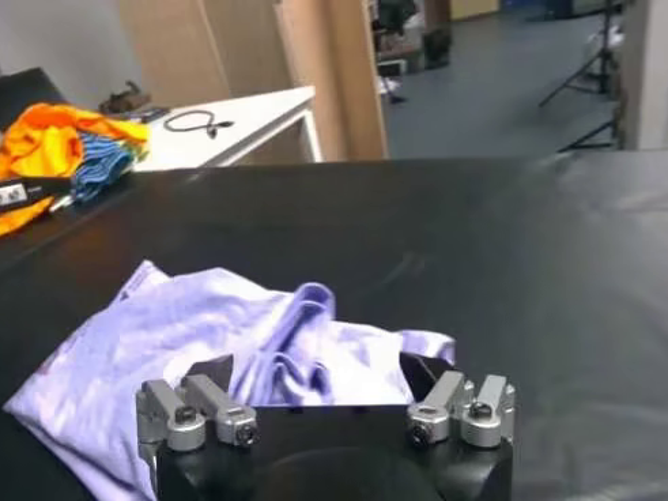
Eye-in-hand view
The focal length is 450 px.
**Question:** In terms of distance from the camera, does the spot at pixel (305, 236) exceed the spot at pixel (525, 369)? Yes or no?
**Answer:** Yes

**Question:** Tell me: the spot at pixel (385, 282) or the spot at pixel (89, 195), which is nearer the camera?
**Answer:** That would be the spot at pixel (385, 282).

**Question:** Which one is more distant from the lens: the spot at pixel (442, 95) or the spot at pixel (181, 79)?
**Answer:** That would be the spot at pixel (442, 95).

**Question:** Checking: how far is the spot at pixel (562, 263) from my camera right now (cm)?
**Answer:** Close to 36.6 centimetres.

